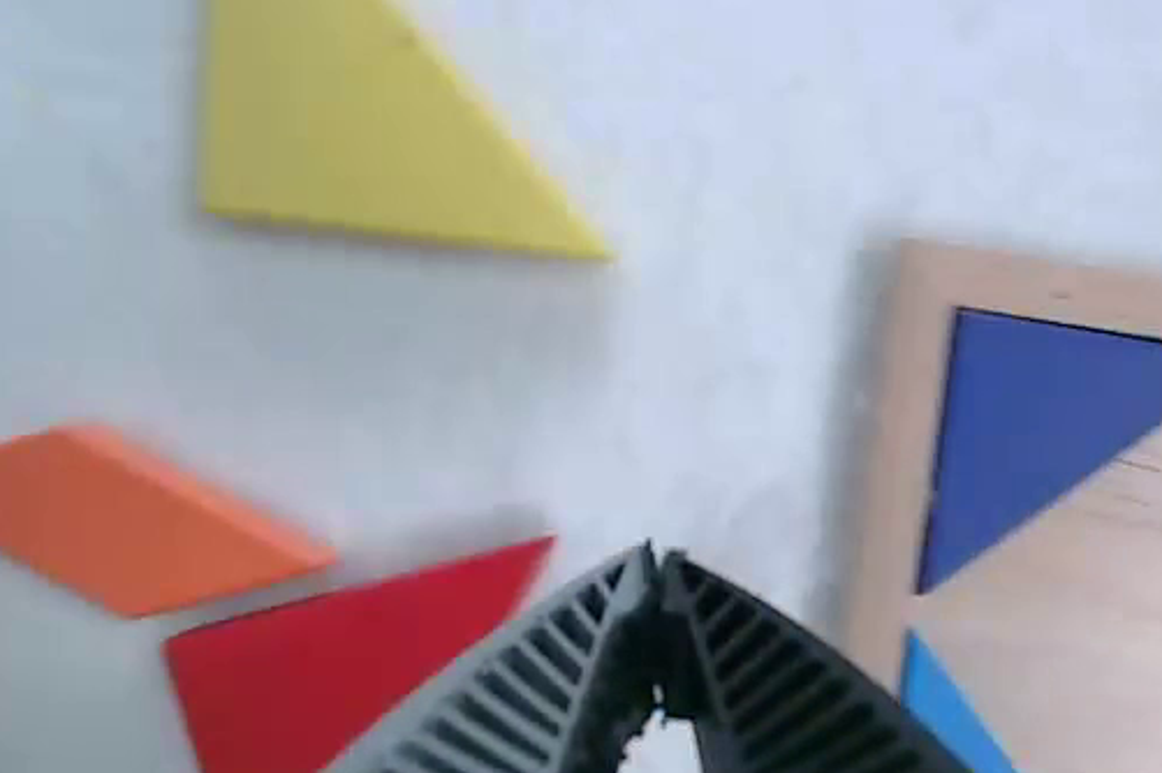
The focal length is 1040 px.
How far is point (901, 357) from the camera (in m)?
0.17
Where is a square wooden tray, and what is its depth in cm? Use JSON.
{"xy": [903, 438], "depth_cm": 17.5}
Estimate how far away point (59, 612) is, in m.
0.18
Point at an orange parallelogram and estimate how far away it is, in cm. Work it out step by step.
Position in the image: (128, 521)
Opposite edges: (102, 606), (175, 463)
Size in pixels = √((175 - 102)² + (606 - 463)²) = 161 px
Actual size ≈ 2.6 cm
Distance = focal length × actual size / size in pixels = 1040 × 2.6 / 161 = 16.8 cm
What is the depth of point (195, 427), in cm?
18.4
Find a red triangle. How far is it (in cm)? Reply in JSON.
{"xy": [322, 676], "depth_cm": 17.6}
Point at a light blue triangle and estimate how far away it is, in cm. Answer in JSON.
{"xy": [961, 723], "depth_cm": 18.0}
